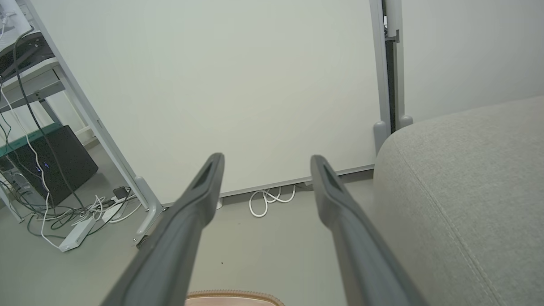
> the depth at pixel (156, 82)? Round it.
Around 0.71 m.
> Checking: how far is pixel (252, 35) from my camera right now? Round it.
Around 0.62 m.
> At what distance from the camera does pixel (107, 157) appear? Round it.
Around 2.35 m.
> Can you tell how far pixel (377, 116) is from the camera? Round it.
Around 0.71 m.
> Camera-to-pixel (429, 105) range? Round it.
Around 0.68 m.
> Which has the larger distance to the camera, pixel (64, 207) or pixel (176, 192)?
Pixel (64, 207).
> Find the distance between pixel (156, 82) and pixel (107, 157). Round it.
Around 2.20 m.
